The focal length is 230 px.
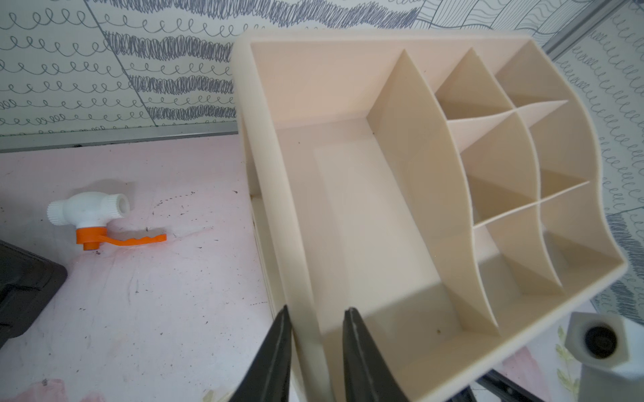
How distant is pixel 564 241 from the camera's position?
0.173m

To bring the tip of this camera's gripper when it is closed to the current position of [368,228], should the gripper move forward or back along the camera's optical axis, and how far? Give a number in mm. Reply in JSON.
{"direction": "forward", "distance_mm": 65}

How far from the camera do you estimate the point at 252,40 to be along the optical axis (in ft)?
0.358

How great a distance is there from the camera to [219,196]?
13.91 inches

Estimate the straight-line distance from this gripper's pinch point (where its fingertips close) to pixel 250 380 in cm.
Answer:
4.2

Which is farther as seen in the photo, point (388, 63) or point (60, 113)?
point (60, 113)

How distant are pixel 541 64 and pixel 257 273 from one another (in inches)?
14.20

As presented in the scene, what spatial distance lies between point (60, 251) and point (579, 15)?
0.927 meters

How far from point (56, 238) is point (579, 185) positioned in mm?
533

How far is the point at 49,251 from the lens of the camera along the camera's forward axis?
27.8cm

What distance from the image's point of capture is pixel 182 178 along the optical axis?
35.0 centimetres

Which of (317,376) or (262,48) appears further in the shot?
(262,48)

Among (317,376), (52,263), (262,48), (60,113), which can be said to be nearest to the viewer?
(317,376)

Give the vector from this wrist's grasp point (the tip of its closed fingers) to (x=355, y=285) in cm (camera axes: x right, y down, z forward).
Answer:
(2.4, 0.5, 5.2)

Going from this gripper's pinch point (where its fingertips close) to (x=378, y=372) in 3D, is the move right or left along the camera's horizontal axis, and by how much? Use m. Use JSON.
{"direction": "right", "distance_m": 0.016}

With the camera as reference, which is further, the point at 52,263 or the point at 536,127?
the point at 52,263

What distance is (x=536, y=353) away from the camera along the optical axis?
38.0 centimetres

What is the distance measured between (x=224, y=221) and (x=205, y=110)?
18.7cm

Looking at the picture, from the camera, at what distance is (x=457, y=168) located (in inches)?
5.14

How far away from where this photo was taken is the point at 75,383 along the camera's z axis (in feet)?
0.796

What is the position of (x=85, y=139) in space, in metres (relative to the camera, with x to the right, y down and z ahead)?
(-0.364, -0.082, 0.353)

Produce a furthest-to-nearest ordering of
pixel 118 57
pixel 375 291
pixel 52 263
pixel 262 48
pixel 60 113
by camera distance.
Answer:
1. pixel 60 113
2. pixel 118 57
3. pixel 52 263
4. pixel 375 291
5. pixel 262 48

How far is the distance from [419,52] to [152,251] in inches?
14.40

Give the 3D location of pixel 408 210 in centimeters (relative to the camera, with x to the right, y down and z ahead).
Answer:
(6.8, 1.1, 17.0)

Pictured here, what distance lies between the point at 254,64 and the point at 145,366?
33.5 centimetres

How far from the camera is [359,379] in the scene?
0.207 ft

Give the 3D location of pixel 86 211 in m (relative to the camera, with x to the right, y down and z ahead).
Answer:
(-0.279, 0.018, 0.272)
